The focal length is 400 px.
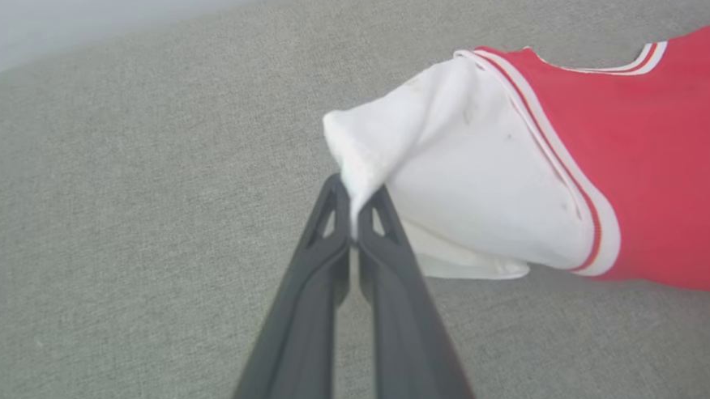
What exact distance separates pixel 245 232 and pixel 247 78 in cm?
13.0

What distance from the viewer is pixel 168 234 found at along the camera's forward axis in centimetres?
25.1

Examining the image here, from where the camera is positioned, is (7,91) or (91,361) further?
(7,91)

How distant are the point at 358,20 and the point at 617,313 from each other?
28.4 centimetres

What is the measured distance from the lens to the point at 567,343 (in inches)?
8.38

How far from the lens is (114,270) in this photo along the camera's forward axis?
245mm

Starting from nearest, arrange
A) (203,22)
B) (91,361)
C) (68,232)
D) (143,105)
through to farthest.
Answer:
1. (91,361)
2. (68,232)
3. (143,105)
4. (203,22)

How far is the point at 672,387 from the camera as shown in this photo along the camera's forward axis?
0.203 m

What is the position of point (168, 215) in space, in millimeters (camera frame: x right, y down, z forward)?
(-118, 10, 257)

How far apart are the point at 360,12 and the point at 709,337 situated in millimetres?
333

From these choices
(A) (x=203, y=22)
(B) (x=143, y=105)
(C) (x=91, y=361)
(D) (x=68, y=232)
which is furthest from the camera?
(A) (x=203, y=22)

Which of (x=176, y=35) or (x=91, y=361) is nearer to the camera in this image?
(x=91, y=361)

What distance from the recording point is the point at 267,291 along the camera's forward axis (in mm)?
231

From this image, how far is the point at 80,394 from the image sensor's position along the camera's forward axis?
0.219 m

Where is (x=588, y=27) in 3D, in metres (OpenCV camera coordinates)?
(0.193, -0.142, 0.303)

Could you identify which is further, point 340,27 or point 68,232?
point 340,27

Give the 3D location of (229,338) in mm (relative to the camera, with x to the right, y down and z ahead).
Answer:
(-68, 75, 224)

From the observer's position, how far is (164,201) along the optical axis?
0.262m

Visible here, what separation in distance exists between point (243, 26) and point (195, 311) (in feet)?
0.806

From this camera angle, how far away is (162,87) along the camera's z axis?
0.312 meters

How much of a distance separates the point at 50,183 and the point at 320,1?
0.261m

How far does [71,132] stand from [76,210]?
0.074 m

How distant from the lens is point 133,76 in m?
0.324
